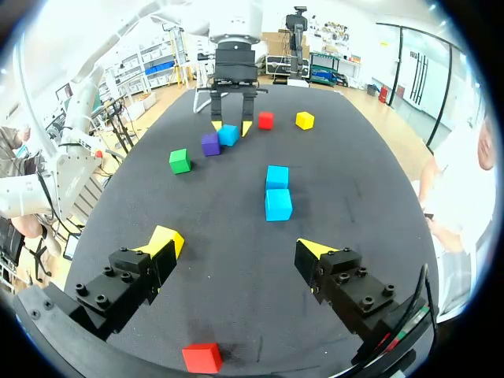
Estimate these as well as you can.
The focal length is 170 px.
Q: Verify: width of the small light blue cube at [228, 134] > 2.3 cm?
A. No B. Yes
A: B.
